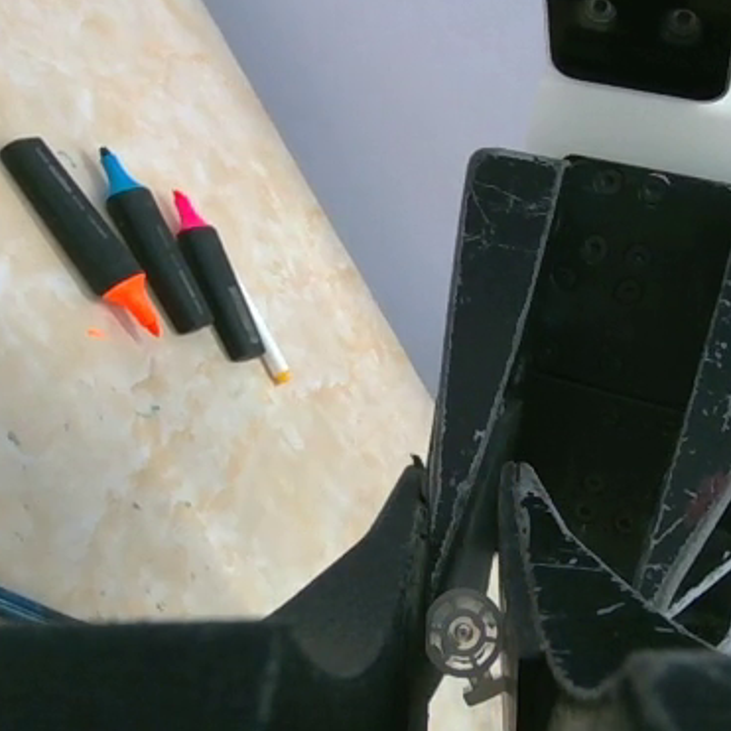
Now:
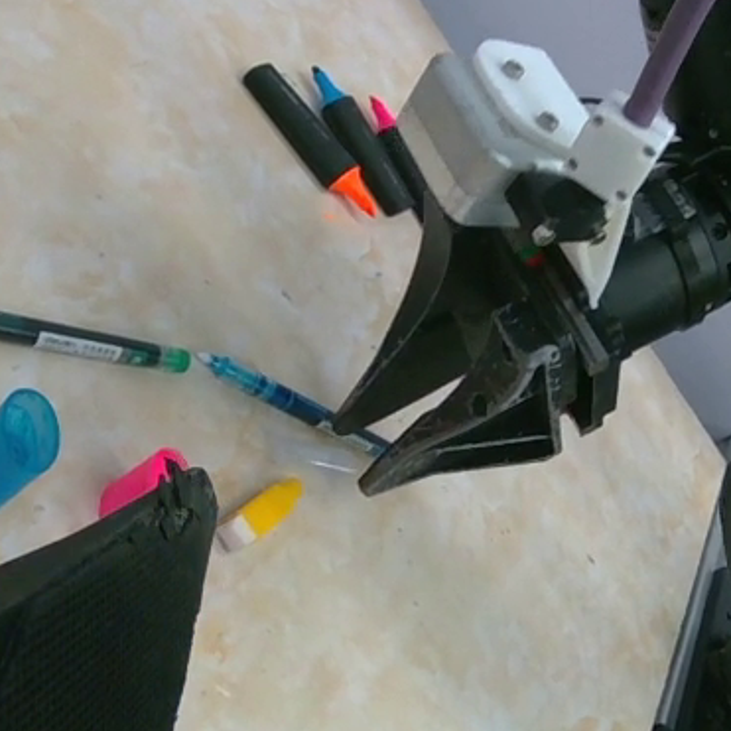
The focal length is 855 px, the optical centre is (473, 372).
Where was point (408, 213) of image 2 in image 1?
[208, 331]
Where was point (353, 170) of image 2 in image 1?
[137, 277]
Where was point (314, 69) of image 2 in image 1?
[102, 151]
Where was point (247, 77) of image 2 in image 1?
[5, 151]
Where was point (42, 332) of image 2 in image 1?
out of view
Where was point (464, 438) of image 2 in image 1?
hidden
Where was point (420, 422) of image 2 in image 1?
hidden
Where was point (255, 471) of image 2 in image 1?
out of view
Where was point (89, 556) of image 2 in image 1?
on the gripper
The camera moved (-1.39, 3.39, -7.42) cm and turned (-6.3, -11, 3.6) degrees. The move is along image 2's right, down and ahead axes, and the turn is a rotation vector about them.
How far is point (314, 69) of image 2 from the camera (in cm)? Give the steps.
Same point in image 1: (102, 151)
Lens distortion: small
With the camera's turn undone = (102, 151) rotated by (6.3, 11, -3.6) degrees = (260, 83)
Disparity in x = 260 - 314 = -54 px
Pixels from centre = 260 - 473 = -213 px
Depth = (focal length · move right - pixels from centre · move ahead) / disparity = (855 · (-1.39) - (-213) · (-7.42)) / (-54) = (-1188.45 - 1580.46) / (-54) = -2768.91 / (-54) = 51.3 cm
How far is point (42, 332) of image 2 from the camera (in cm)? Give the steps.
Same point in image 1: out of view, so can't triangulate
Depth ≈ 28.7 cm
